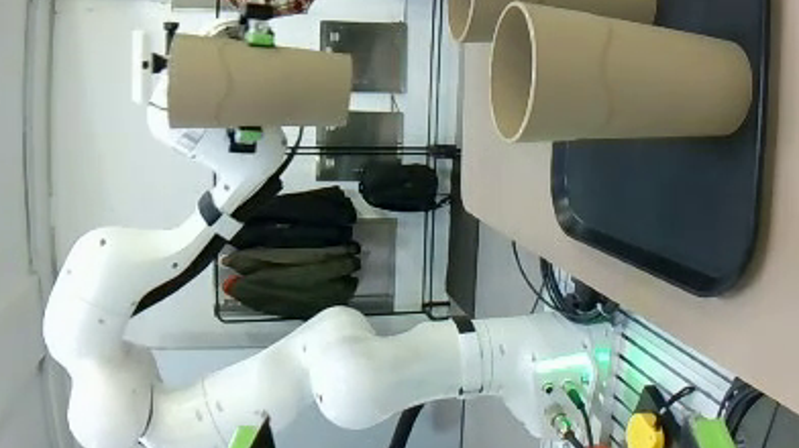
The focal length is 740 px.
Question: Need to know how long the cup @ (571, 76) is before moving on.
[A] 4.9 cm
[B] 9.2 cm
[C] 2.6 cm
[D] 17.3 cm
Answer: [D]

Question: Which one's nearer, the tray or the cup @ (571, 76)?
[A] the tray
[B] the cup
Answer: [B]

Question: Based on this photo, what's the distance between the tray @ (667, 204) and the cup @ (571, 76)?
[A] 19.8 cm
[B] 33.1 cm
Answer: [A]

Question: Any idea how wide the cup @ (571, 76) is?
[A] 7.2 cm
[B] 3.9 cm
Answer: [A]

